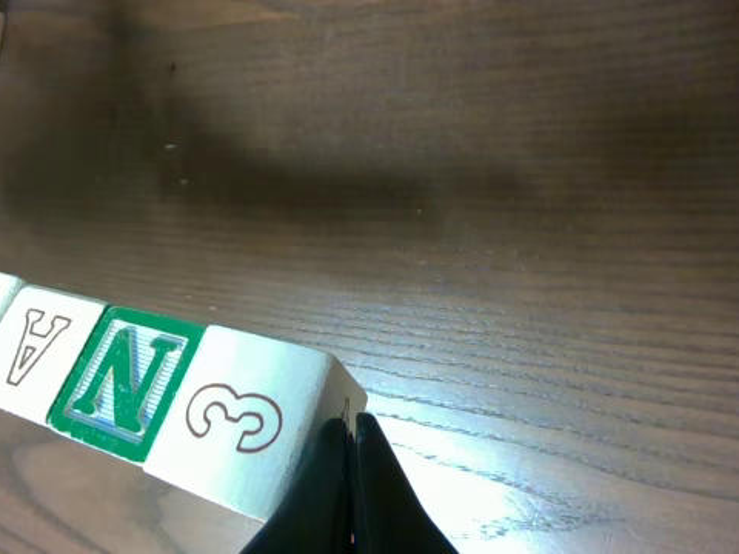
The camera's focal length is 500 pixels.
When you look at this picture and think about how far things are from the camera, which would you say is nearer, the point at (x=134, y=170) or the point at (x=442, y=223)? Reply in plain English.
Answer:
The point at (x=442, y=223) is nearer the lens.
Out of the point at (x=402, y=356) and the point at (x=220, y=411), which is closer in? Reply in plain English.
Answer:
The point at (x=220, y=411) is nearer.
Find the distance between the point at (x=316, y=140) and the camera. Reply in plain English.
Answer:
The point at (x=316, y=140) sits about 7.9 inches away.
In this picture, how far from the camera is the point at (x=357, y=208)? Reply in plain English.
Answer:
Looks like 7.7 inches.
how far is the point at (x=357, y=208) from the point at (x=442, y=223) in real life
Reply in plain English.
Answer:
Just about 1.3 inches.
